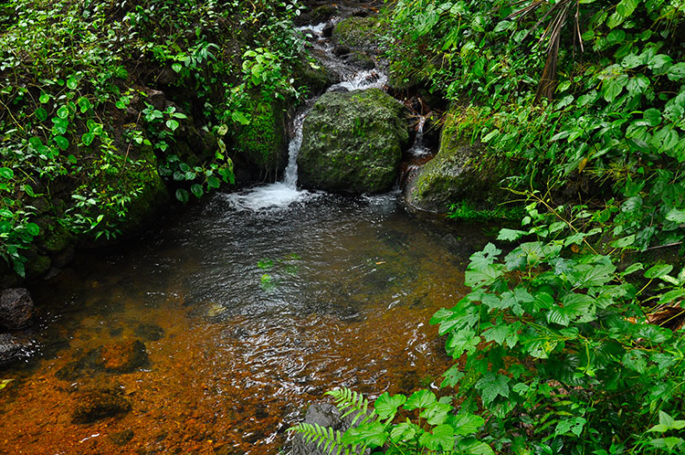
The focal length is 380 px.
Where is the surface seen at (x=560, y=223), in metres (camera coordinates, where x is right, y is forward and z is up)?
(1.12, 1.94, 0.02)

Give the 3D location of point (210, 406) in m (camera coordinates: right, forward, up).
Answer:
(-1.00, 2.86, -1.35)

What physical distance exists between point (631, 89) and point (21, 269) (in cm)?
522

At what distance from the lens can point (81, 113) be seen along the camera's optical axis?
4.54m

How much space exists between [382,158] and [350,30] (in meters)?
5.15

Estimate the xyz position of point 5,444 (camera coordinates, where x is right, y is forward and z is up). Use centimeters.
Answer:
(-226, 253, -146)

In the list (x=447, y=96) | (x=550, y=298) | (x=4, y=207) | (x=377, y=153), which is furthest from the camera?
(x=377, y=153)

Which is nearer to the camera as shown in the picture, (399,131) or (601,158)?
(601,158)

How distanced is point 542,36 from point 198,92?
4774 millimetres

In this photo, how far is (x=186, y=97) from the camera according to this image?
19.4 feet

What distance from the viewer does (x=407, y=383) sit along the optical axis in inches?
117

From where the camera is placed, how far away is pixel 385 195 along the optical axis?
6652mm

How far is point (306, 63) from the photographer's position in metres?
7.93

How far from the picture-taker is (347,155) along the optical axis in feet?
22.2

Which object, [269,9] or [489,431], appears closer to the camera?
[489,431]

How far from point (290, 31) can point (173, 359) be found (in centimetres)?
593

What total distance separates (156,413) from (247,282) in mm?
1763

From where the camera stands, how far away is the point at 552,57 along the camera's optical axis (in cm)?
348

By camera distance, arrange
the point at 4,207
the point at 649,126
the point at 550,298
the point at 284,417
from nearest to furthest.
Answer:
the point at 550,298
the point at 649,126
the point at 284,417
the point at 4,207

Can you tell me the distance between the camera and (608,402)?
168cm

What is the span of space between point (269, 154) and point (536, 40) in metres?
4.44

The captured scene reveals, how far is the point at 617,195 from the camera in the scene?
13.0 ft

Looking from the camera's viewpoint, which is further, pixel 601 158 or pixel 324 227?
pixel 324 227
